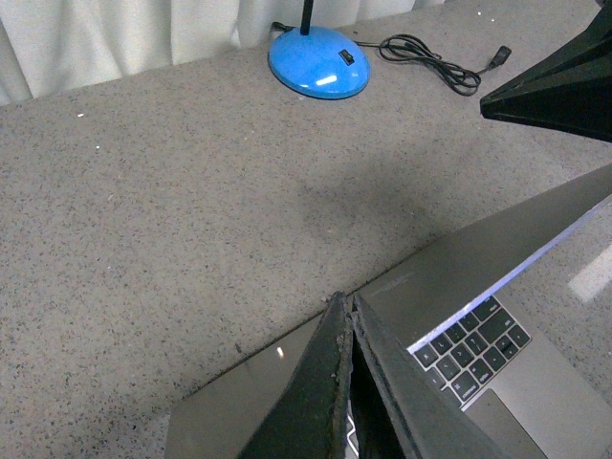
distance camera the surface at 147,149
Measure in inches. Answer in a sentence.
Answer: The scene depth at the surface at 147,149 is 15.8 inches.
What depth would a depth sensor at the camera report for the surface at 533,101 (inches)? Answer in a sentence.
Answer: Seen from the camera, the surface at 533,101 lies at a depth of 6.5 inches.
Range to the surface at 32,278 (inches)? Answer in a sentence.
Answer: Along the camera's viewing axis, the surface at 32,278 is 12.2 inches out.
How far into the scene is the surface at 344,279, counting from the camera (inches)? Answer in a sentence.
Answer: The surface at 344,279 is at a depth of 14.1 inches.
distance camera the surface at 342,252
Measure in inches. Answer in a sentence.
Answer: Along the camera's viewing axis, the surface at 342,252 is 14.7 inches out.
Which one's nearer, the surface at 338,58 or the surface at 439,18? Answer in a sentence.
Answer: Between the surface at 439,18 and the surface at 338,58, the nearer to the camera turns out to be the surface at 338,58.
